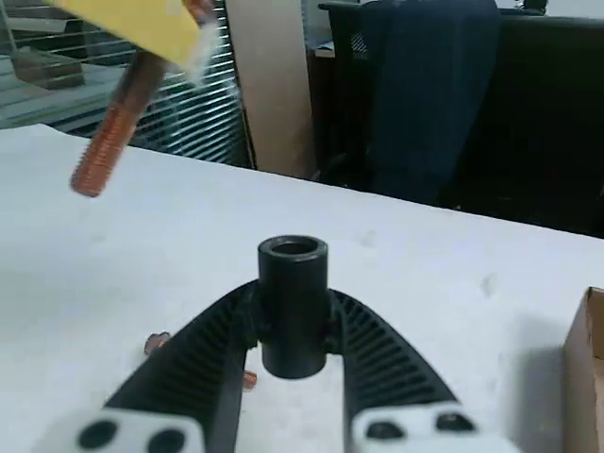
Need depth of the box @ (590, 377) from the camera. 20.6 cm.
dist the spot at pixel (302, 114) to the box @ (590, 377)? 122.1 cm.
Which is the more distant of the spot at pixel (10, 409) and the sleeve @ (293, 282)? The spot at pixel (10, 409).
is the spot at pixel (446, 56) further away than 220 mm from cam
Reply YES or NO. YES.
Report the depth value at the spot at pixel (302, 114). 133.8 cm.
